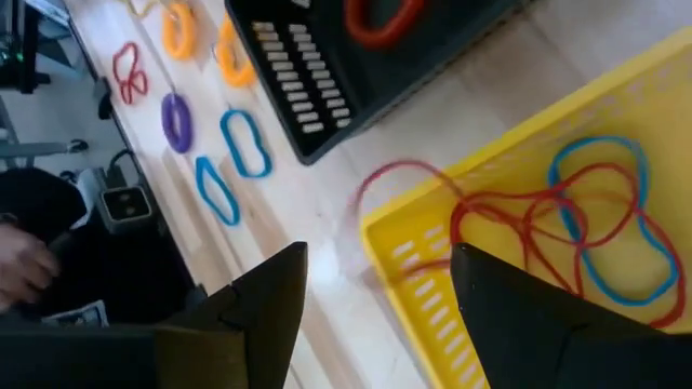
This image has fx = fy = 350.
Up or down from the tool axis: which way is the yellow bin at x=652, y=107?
Up
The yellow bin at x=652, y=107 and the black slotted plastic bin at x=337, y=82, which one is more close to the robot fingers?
The yellow bin
